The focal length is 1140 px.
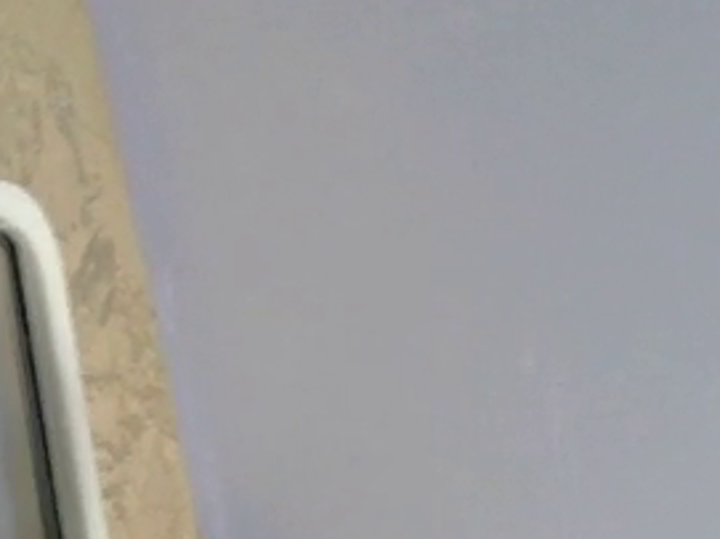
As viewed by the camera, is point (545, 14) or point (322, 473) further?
point (322, 473)

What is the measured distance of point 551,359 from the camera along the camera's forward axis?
311 mm

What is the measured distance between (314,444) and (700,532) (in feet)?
0.34

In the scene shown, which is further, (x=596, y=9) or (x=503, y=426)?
(x=503, y=426)

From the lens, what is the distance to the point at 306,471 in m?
0.34

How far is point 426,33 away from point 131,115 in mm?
79

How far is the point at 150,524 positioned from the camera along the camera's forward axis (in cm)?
32.1

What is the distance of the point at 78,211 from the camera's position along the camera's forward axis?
28.2 cm

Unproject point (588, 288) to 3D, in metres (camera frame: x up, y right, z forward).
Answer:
(-0.005, 0.054, 0.302)

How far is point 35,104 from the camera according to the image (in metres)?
0.26

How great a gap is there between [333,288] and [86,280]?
0.225 feet

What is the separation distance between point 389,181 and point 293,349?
5.7 centimetres

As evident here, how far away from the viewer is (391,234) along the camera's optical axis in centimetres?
30.8

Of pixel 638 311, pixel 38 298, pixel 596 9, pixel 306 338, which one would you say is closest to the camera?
pixel 38 298

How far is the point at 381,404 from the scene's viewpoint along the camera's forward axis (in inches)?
12.87

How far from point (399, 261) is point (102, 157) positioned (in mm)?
82

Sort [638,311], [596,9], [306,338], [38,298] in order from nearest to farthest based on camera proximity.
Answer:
[38,298]
[596,9]
[638,311]
[306,338]

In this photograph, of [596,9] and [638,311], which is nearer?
[596,9]

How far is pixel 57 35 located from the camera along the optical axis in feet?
0.90

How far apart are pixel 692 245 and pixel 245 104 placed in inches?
4.41

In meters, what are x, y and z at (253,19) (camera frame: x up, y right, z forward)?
(0.062, -0.028, 0.294)

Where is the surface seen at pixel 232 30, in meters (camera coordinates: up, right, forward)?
(0.060, -0.033, 0.295)

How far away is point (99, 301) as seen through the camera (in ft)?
0.96
